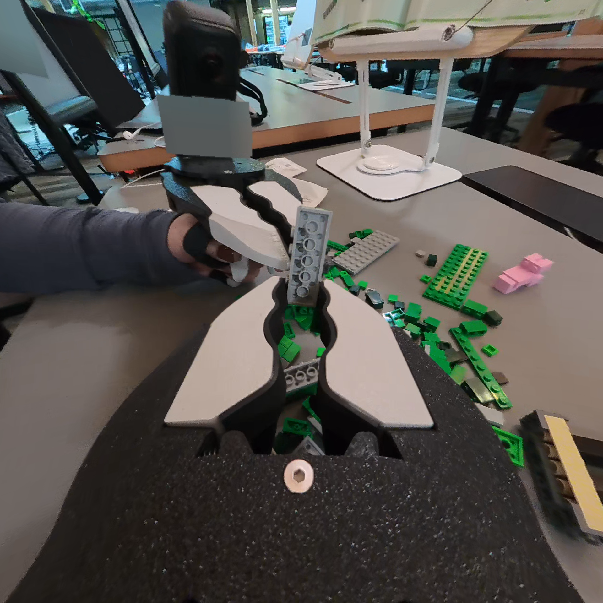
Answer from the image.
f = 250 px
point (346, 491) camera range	4.7 centimetres
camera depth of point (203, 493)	4.7 centimetres
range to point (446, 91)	33.9 centimetres
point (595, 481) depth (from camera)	13.1 centimetres
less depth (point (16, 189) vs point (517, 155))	point (517, 155)
